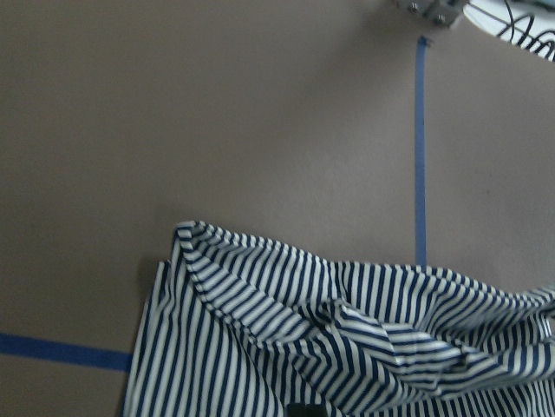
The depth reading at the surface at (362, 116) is 34cm.
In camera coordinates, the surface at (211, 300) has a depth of 24cm.
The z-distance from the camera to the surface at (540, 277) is 35cm.
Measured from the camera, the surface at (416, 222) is 32cm away.
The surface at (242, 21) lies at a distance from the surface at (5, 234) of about 24cm.
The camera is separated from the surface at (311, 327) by 25cm.
